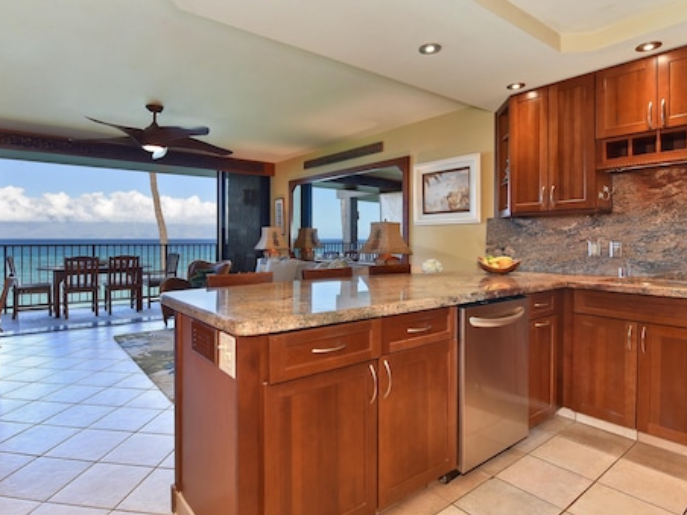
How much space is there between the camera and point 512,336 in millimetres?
2277

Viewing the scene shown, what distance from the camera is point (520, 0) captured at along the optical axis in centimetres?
217

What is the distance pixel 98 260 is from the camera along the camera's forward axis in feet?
20.7

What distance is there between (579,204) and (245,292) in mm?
2352

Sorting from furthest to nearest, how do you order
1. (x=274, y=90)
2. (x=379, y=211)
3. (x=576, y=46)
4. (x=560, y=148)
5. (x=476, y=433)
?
1. (x=379, y=211)
2. (x=274, y=90)
3. (x=560, y=148)
4. (x=576, y=46)
5. (x=476, y=433)

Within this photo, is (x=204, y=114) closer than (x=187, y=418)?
No

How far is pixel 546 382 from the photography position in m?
2.68

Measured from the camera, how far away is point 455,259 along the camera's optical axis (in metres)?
4.11

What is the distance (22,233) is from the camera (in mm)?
8712

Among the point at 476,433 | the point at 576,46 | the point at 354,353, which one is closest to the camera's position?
the point at 354,353

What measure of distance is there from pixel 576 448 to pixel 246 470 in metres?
1.99

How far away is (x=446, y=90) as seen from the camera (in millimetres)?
3117

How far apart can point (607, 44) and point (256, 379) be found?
2.71 m

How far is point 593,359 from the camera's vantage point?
8.64 feet

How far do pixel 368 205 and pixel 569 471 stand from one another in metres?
4.88

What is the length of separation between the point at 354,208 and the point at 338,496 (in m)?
5.61

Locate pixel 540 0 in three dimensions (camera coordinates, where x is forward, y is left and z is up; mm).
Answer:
(2171, -1058, 1384)

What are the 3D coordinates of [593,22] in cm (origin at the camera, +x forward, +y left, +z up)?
(237, -146, 138)

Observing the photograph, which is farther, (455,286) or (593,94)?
(593,94)

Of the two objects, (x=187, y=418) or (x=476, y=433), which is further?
(x=476, y=433)

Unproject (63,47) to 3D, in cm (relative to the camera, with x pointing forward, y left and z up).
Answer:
(287, 195, 147)

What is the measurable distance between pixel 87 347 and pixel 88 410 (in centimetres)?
194

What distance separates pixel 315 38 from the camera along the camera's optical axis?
2.28 metres
